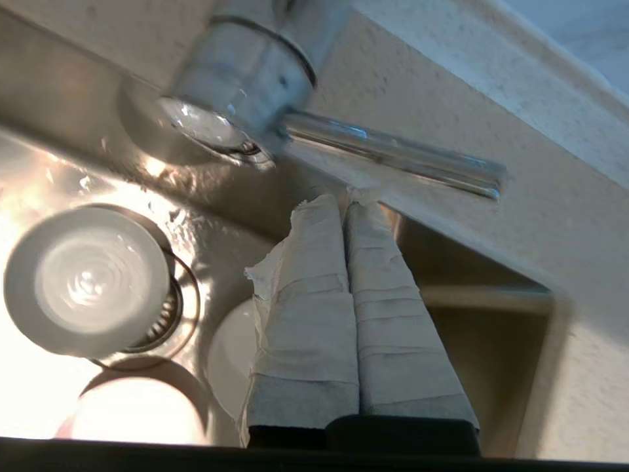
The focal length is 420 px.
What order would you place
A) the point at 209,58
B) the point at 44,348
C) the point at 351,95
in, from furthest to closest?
the point at 44,348, the point at 351,95, the point at 209,58

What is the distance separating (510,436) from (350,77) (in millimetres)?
259

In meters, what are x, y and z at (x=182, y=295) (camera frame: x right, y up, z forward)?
(-0.124, -0.056, 0.391)

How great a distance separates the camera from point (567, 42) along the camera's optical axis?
8.91 inches

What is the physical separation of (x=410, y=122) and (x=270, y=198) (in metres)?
0.126

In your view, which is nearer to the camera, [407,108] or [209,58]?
[209,58]

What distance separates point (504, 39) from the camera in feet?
0.740

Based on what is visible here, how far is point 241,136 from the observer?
14.4 cm

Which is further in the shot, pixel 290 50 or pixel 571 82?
pixel 571 82

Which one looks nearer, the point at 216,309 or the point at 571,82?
the point at 571,82

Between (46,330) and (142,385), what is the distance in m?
0.093

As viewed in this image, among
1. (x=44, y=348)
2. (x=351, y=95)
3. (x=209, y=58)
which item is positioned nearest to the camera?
(x=209, y=58)

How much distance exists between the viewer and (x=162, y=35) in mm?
203

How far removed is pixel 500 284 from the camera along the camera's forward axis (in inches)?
12.44

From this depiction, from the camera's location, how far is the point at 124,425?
365mm

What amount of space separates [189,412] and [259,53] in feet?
1.130

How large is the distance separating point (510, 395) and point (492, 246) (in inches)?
4.62

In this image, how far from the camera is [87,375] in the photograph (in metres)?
0.362

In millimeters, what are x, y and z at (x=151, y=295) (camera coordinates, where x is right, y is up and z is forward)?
(-146, -53, 371)

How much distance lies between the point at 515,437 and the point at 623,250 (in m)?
0.151

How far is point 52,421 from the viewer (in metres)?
0.351

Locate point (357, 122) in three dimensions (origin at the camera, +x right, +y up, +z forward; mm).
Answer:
(24, 63, 235)

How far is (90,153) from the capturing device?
355 millimetres
